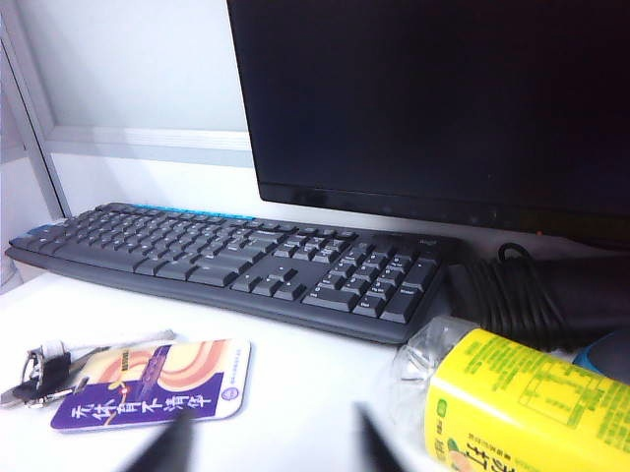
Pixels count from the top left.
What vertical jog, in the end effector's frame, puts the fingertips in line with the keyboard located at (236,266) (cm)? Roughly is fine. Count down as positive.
14

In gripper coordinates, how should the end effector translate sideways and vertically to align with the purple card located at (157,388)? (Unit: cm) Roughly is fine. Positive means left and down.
[10, 15]

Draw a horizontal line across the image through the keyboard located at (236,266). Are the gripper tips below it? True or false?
True

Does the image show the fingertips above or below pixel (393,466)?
Above

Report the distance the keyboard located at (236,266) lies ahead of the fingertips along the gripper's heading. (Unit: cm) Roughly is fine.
25

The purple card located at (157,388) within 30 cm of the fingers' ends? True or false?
True

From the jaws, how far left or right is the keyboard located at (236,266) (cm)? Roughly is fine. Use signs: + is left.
7

